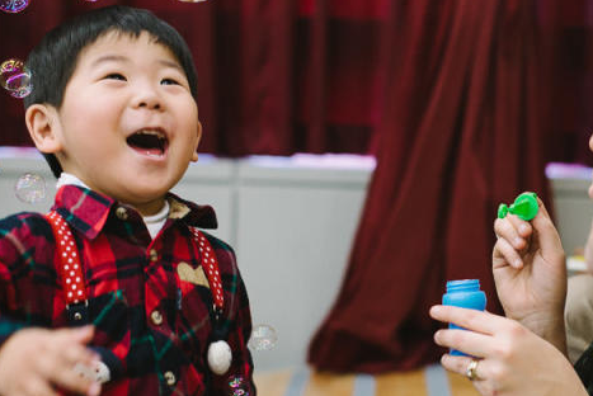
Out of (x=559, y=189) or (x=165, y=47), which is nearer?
(x=165, y=47)

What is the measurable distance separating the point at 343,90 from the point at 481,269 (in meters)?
0.71

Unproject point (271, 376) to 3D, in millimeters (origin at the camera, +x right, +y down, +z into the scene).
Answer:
(-67, 480, 2655)

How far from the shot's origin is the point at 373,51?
2.91m

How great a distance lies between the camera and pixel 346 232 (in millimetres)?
2858

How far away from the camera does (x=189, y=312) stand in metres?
1.02

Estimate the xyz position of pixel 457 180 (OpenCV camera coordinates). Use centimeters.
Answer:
(43, -5, 258)

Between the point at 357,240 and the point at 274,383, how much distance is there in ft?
1.47

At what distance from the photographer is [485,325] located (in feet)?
3.01

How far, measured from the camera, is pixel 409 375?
8.37 feet

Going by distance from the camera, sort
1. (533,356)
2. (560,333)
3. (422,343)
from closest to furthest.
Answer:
(533,356)
(560,333)
(422,343)

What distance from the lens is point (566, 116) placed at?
2.89m

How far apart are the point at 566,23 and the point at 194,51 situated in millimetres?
1108

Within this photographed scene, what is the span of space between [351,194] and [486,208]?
1.46 feet

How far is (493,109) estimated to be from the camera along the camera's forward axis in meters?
2.65

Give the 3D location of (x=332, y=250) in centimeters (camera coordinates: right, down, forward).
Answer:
(11, 15, 286)

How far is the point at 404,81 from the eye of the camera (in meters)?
2.65

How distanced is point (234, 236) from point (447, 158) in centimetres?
68

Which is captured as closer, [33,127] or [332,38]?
[33,127]

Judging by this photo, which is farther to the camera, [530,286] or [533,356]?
[530,286]

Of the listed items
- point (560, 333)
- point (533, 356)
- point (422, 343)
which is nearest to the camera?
point (533, 356)

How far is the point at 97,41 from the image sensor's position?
3.37 ft

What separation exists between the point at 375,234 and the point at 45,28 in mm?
1169
